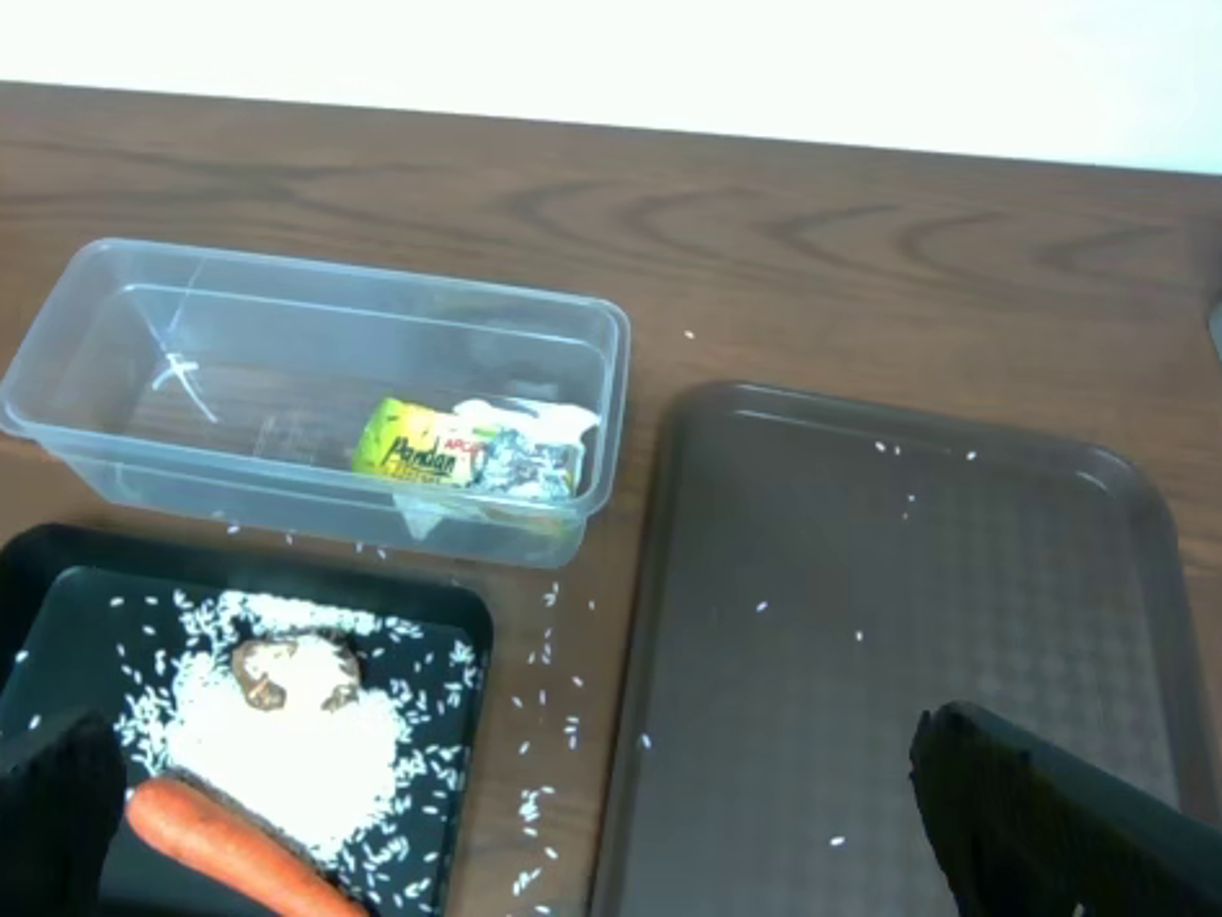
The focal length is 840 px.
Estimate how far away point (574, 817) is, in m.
0.420
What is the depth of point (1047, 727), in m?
0.440
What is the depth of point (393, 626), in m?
0.465
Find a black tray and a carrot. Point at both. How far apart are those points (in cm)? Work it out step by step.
Black tray: pixel (990, 559), depth ≈ 48.7 cm
Carrot: pixel (192, 830), depth ≈ 39.3 cm
Offset in the image plane ≈ 44.4 cm
Depth offset = 48.7 − 39.3 = 9.4 cm
Distance = √(offset in the image plane² + depth offset²) = √(44.4² + 9.4²) = 45.4 cm
